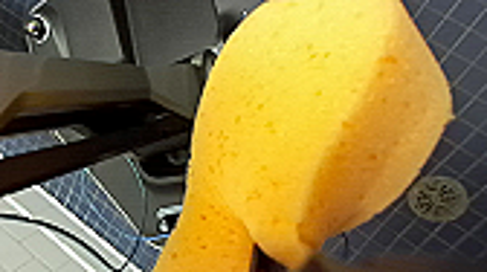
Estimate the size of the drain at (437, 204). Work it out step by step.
Actual span ≈ 11.7 cm
Endpoints: (437, 177), (437, 221)
Apparent span = 221 − 177 = 44 px
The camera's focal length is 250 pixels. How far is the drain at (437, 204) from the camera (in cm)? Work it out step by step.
Distance = focal length × actual span / apparent span = 250 × 11.7 / 44 = 66.5 cm
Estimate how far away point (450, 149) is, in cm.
60.5
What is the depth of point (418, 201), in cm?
65.4
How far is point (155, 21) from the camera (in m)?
0.463
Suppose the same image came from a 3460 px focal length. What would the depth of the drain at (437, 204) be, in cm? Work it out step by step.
Distance = focal length × actual span / apparent span = 3460 × 11.7 / 44 = 920.0 cm
